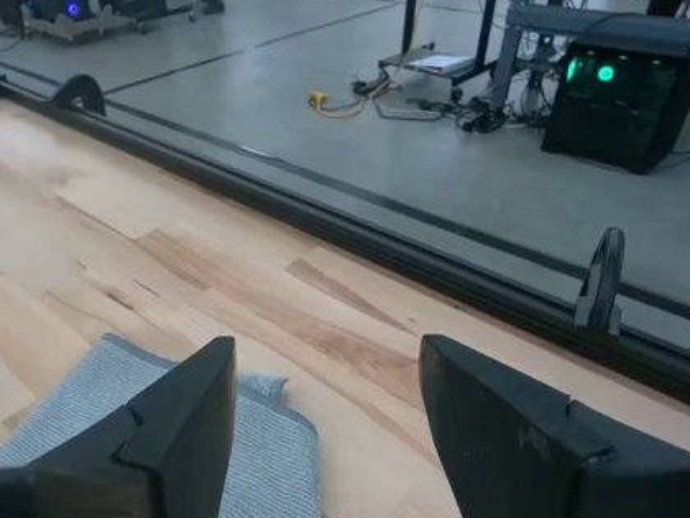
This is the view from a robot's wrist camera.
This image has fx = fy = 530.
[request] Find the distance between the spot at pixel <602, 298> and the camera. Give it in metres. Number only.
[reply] 0.3
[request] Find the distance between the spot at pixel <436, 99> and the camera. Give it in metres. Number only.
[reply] 3.1
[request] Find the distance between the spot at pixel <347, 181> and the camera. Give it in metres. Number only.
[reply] 2.3
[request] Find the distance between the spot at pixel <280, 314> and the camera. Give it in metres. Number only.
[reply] 0.3
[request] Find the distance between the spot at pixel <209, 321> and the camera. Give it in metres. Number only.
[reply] 0.3
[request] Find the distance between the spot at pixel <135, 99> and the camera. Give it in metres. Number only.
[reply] 3.1
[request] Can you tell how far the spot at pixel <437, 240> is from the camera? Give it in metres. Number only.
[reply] 2.0
